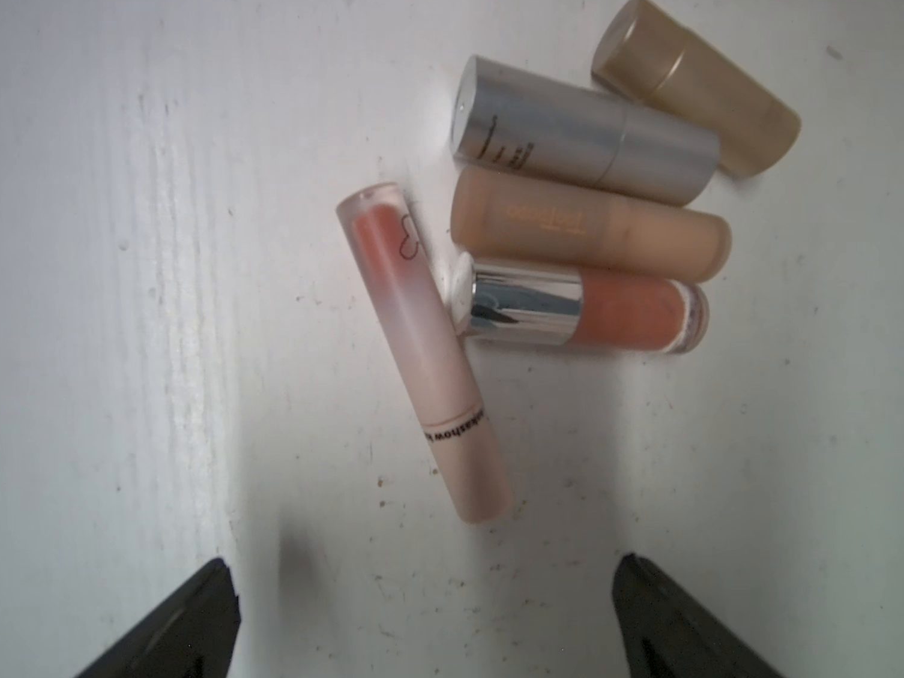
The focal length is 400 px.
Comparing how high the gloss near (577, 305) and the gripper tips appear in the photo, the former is higher.
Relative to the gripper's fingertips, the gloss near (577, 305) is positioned 4.1 centimeters to the right, 4.8 centimeters up and 4.3 centimeters forward.
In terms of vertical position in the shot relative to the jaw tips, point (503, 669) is further down.
